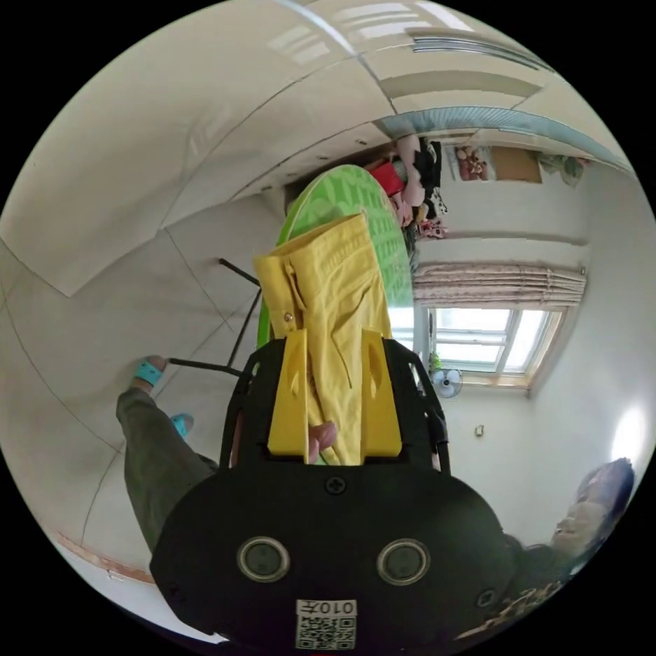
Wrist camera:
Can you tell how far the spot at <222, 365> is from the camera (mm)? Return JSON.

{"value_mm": 990}

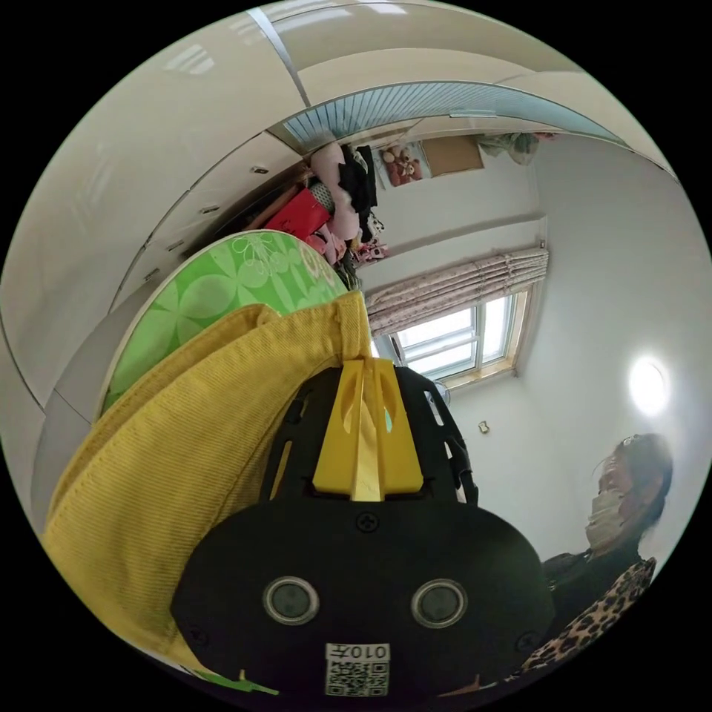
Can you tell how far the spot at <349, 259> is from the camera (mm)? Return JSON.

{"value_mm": 1593}

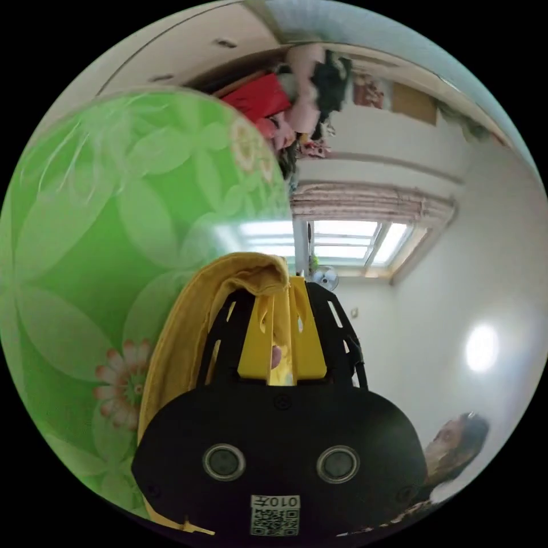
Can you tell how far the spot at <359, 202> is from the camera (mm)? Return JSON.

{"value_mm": 1624}

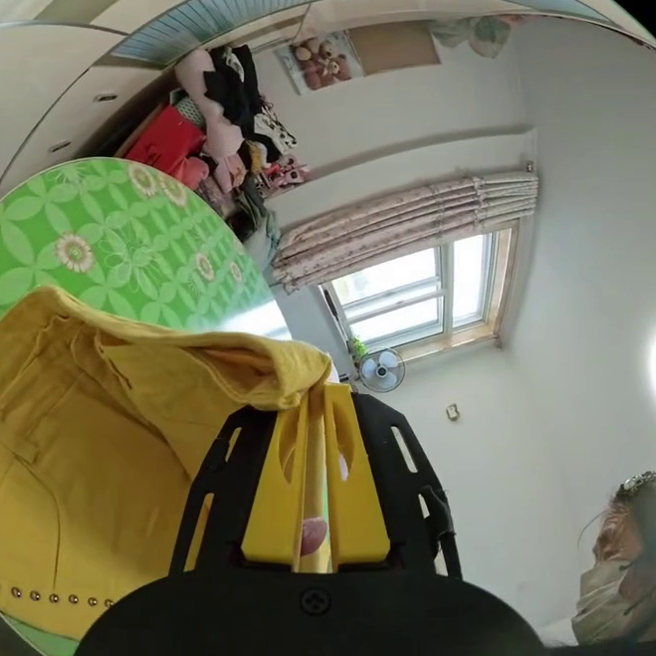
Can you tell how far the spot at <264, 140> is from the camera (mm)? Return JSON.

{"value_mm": 1484}

